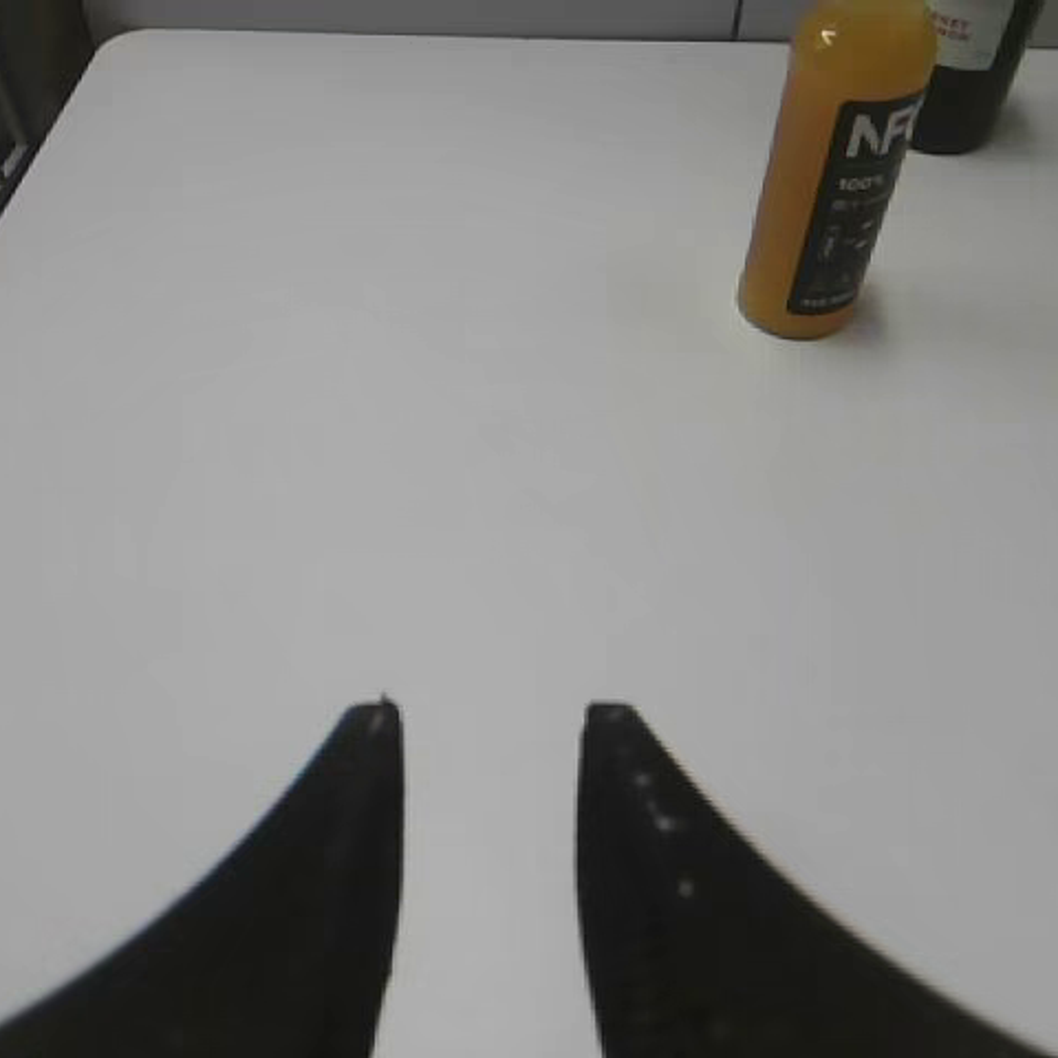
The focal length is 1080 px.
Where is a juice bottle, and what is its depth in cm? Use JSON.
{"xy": [865, 54], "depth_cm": 40.8}
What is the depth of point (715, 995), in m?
0.068
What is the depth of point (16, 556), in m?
0.439
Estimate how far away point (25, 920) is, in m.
0.341
